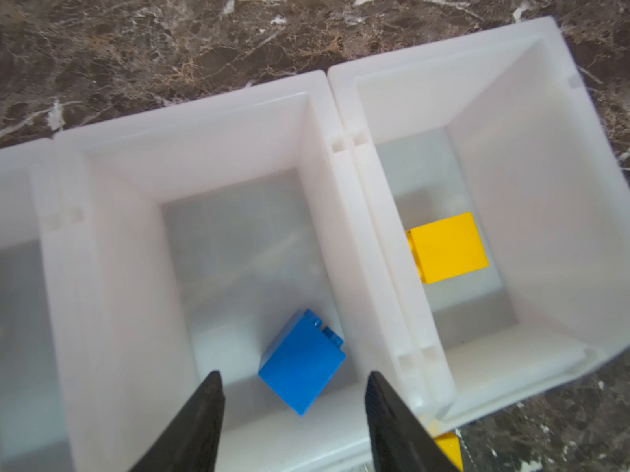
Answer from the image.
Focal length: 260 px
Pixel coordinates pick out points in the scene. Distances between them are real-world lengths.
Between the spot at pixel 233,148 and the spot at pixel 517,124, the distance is 16.2 cm.
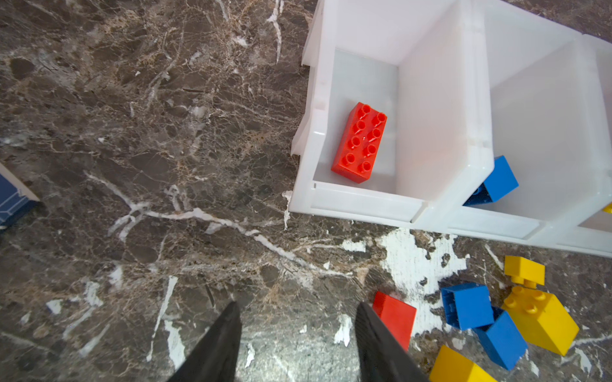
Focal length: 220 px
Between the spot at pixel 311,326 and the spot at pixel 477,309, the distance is 15.8 cm.
